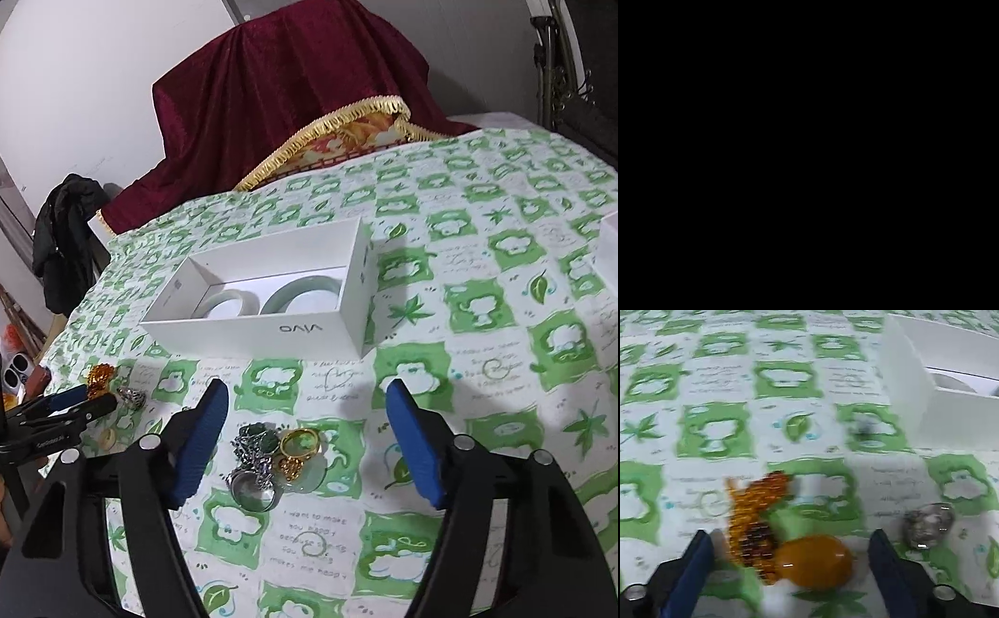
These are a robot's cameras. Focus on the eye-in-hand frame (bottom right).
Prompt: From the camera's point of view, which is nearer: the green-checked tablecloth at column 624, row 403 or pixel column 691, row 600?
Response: Pixel column 691, row 600.

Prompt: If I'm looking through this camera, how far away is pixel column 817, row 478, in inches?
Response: About 5.8 inches.

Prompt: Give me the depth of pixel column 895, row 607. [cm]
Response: About 8.3 centimeters.

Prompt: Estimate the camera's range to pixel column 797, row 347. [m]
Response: About 0.223 meters.

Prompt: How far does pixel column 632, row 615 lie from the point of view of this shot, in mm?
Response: About 59 millimeters.

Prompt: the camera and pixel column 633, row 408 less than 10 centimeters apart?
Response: Nope.

